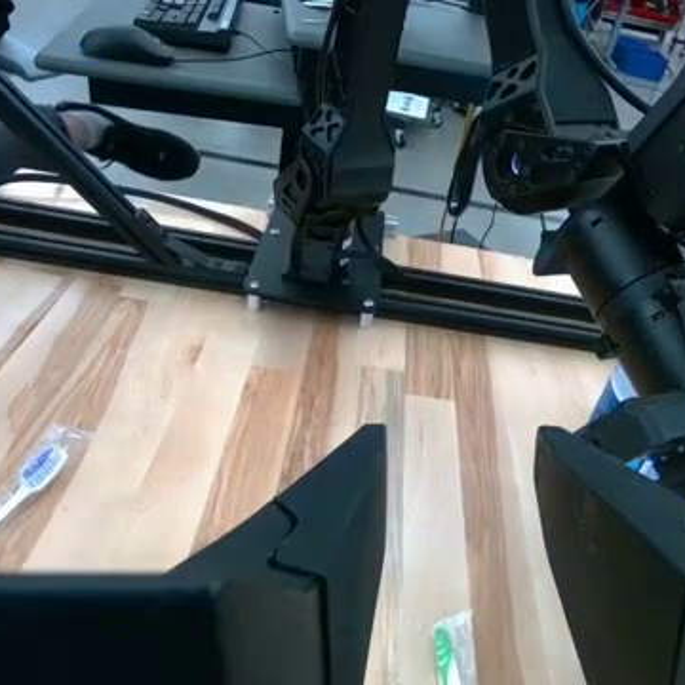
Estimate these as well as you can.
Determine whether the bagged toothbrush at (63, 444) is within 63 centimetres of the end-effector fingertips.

yes

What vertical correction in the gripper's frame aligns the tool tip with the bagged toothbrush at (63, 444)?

15.2 centimetres down

